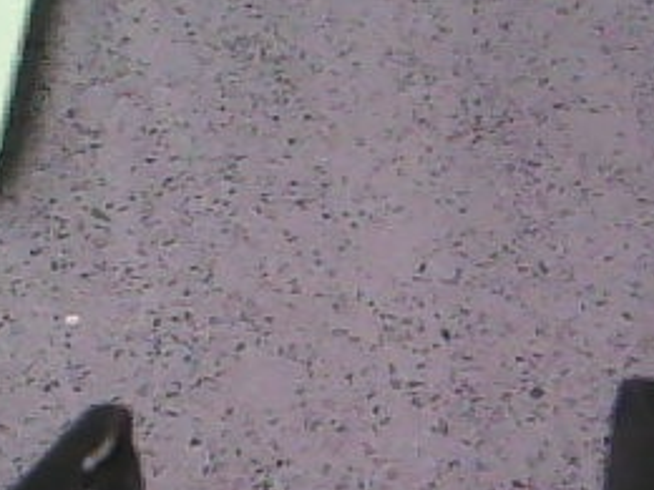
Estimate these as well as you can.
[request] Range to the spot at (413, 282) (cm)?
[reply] approx. 32.3 centimeters
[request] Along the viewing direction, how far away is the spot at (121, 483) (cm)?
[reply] approx. 10.1 centimeters
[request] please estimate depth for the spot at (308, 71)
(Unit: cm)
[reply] approx. 36.8 centimeters
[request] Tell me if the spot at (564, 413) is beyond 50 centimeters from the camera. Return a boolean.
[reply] false
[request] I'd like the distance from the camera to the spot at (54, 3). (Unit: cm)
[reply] approx. 38.7 centimeters
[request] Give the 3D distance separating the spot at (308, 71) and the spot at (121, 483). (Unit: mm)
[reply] approx. 276 millimeters
